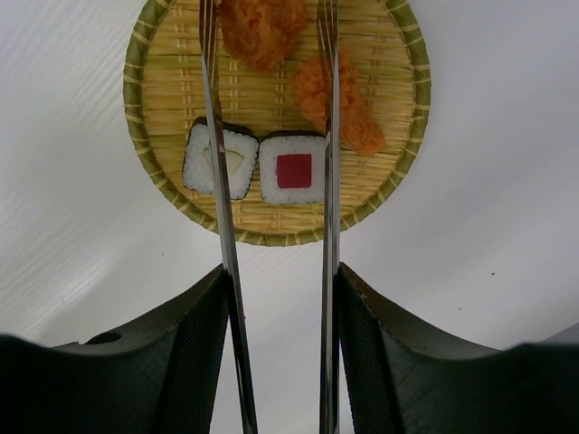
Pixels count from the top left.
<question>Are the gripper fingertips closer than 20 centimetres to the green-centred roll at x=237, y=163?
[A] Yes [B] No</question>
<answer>[A] Yes</answer>
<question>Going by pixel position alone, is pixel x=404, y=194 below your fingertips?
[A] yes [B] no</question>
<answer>[B] no</answer>
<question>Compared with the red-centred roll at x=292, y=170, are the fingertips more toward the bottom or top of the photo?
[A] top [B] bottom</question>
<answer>[B] bottom</answer>
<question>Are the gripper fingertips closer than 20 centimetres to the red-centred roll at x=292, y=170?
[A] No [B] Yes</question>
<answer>[B] Yes</answer>
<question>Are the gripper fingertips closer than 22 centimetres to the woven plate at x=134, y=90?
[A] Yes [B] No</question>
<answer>[A] Yes</answer>
